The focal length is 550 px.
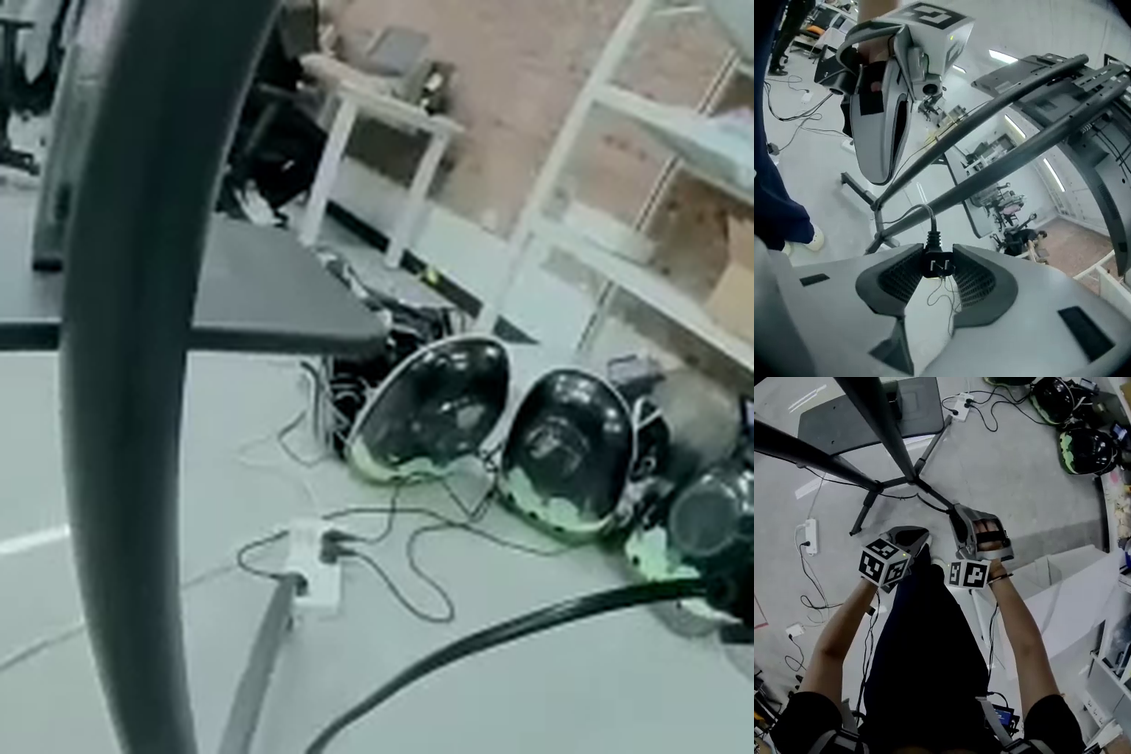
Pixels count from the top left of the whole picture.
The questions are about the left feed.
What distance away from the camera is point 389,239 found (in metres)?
3.222

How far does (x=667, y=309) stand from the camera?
1.336 metres

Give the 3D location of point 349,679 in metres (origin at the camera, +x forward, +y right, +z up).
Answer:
(0.836, -0.075, -0.446)

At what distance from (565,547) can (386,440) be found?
489mm

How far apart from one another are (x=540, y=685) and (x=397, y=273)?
2.365m

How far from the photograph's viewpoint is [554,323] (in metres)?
2.386

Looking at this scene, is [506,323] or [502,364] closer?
[502,364]

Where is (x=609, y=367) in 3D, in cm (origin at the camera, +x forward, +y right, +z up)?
(137.5, 56.7, 4.3)

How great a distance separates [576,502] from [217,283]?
1.018m

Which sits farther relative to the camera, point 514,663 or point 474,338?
point 474,338

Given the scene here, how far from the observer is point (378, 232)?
331.3 cm

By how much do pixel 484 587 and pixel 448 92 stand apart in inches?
105.64

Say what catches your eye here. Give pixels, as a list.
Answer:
- screen stand (130,430)

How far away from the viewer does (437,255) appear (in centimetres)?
296.8

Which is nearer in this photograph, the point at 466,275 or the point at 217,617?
the point at 217,617

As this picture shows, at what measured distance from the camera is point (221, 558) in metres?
1.041

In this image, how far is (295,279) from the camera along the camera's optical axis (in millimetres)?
398

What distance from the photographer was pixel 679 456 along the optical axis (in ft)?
4.237
